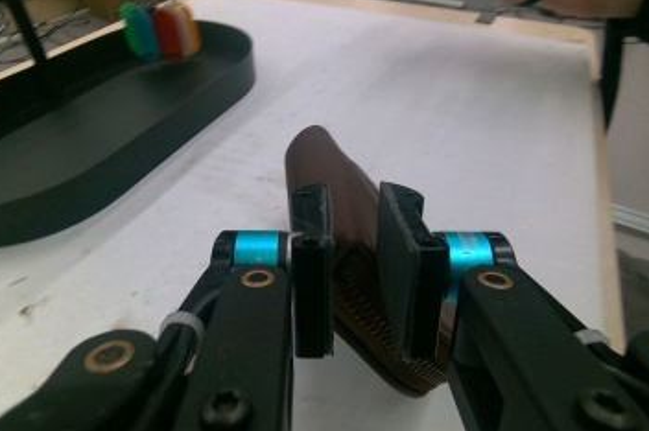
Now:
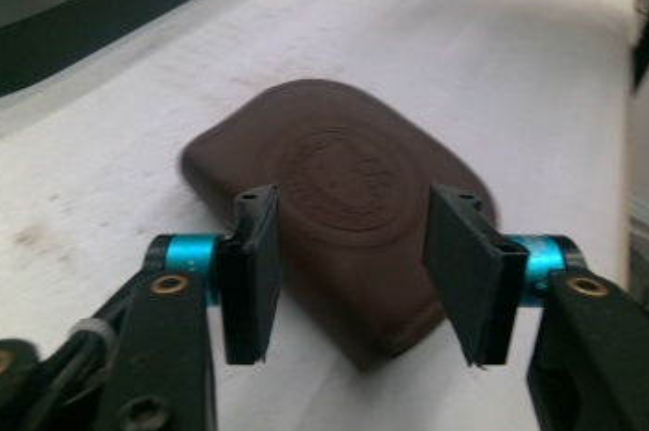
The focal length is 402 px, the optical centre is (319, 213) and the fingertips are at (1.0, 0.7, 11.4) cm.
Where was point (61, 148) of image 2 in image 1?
[135, 253]
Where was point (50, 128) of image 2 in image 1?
[125, 238]
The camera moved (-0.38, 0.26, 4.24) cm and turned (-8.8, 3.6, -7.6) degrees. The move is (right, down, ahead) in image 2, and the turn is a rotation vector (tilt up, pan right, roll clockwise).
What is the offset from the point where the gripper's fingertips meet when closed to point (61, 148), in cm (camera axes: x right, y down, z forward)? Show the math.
Match in image 1: (135, 253)
Lens distortion: small
Without the rotation = (135, 253) rotated by (8.8, -3.6, 7.6) degrees = (104, 164)
Disparity in x = 104 - 61 = 43 px
Pixels from centre = 104 - 319 = -215 px
Depth = (focal length · move right - pixels from centre · move ahead) / disparity = (402 · (-0.38) - (-215) · 4.24) / 43 = (-152.76 - (-911.6)) / 43 = 758.84 / 43 = 17.6 cm
Right of the camera = (x - centre x) · depth / focal length = (61 - 319) · 17.6 / 402 = -11.3 cm
Down from the camera = (y - centre y) · depth / focal length = (148 - 213) · 17.6 / 402 = -2.8 cm
Offset = (right, down, depth) - fingertips = (-11.3, -2.8, 17.6) - (1.0, 0.7, 11.4) = (-12.3, -3.5, 6.2) cm
Between the fingers? no
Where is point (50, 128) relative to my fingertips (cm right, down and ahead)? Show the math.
Match in image 1: (125, 238)
Lens distortion: small
Without the rotation = (125, 238) rotated by (8.8, -3.6, 7.6) degrees = (94, 147)
Disparity in x = 94 - 50 = 44 px
Pixels from centre = 94 - 319 = -225 px
Depth = (focal length · move right - pixels from centre · move ahead) / disparity = (402 · (-0.38) - (-225) · 4.24) / 44 = (-152.76 - (-954)) / 44 = 801.24 / 44 = 18.2 cm
Right of the camera = (x - centre x) · depth / focal length = (50 - 319) · 18.2 / 402 = -12.2 cm
Down from the camera = (y - centre y) · depth / focal length = (128 - 213) · 18.2 / 402 = -3.8 cm
Offset = (right, down, depth) - fingertips = (-12.2, -3.8, 18.2) - (1.0, 0.7, 11.4) = (-13.2, -4.5, 6.8) cm
Between the fingers? no
